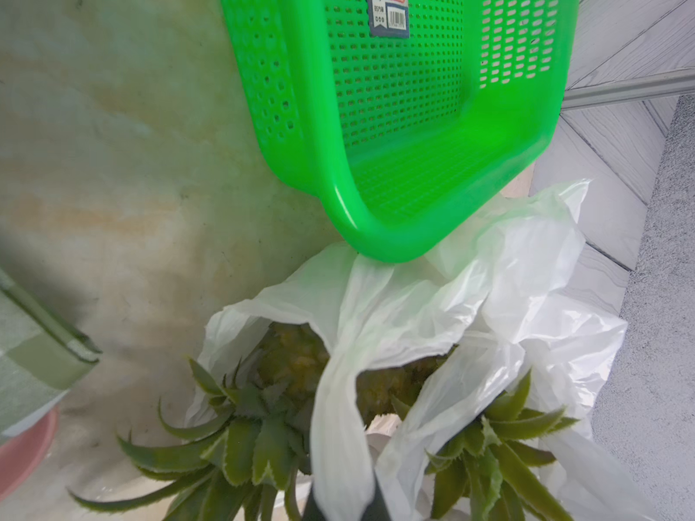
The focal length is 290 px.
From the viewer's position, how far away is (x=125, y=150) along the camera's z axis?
13.3 cm

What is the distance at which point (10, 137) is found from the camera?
107 millimetres

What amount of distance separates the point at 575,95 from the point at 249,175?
0.783 metres

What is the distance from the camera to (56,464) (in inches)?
5.03

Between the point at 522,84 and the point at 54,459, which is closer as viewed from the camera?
the point at 54,459

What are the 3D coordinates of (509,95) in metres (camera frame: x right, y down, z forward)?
(0.181, -0.173, 0.347)

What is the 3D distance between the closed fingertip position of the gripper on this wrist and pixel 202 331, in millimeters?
118

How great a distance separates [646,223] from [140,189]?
0.880 m

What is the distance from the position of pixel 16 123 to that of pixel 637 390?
95.1cm

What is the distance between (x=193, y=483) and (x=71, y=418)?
0.218 ft

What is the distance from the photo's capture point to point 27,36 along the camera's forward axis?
108mm

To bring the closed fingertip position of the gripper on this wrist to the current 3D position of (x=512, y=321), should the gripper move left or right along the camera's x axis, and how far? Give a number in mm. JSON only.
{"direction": "right", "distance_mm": 87}

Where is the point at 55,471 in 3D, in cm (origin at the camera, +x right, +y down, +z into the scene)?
(-14.0, 9.4, 12.8)

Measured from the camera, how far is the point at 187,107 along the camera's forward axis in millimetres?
150

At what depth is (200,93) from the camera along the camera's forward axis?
0.154m

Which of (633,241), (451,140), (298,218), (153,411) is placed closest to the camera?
(153,411)

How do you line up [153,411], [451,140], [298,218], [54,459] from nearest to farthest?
1. [54,459]
2. [153,411]
3. [298,218]
4. [451,140]

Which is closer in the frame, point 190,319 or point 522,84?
point 190,319

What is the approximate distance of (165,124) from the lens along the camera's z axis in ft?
0.473

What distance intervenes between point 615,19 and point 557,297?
0.591m

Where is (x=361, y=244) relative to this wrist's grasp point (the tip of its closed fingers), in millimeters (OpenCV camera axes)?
(10, -61, 34)

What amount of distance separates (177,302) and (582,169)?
81.8 cm

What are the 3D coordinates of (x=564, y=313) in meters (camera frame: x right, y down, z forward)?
(0.118, 0.027, 0.164)

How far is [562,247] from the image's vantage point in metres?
0.167

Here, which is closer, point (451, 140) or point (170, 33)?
point (170, 33)

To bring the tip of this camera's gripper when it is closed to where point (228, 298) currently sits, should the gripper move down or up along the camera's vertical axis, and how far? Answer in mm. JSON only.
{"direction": "up", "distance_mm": 32}

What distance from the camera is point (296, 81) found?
0.099 m
